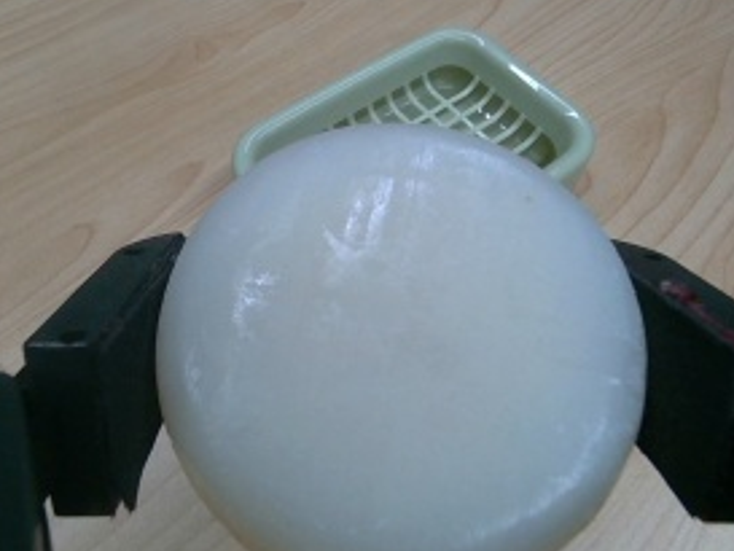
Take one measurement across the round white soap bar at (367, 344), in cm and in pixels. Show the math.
True span: about 6.2 cm
Edges: (159, 344), (641, 344)
Apparent span = 641 - 159 = 482 px
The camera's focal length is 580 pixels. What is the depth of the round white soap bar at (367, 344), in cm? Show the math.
Depth = focal length * true span / apparent span = 580 * 6.2 / 482 = 7.5 cm
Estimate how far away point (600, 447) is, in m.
0.068
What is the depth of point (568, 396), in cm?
6.9
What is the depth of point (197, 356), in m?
0.073
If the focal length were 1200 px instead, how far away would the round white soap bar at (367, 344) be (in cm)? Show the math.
Depth = focal length * true span / apparent span = 1200 * 6.2 / 482 = 15.4 cm
